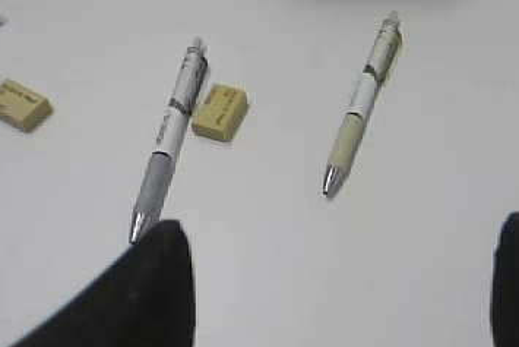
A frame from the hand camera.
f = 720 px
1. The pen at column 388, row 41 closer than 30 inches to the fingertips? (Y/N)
Y
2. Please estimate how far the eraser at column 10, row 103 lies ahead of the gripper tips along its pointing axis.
11.4 inches
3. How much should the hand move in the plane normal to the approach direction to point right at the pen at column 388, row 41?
Right by 1.3 inches, down by 2.6 inches
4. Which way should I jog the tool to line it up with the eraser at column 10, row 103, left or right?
Left
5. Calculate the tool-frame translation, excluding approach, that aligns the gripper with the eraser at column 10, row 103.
Left by 7.4 inches, down by 3.5 inches
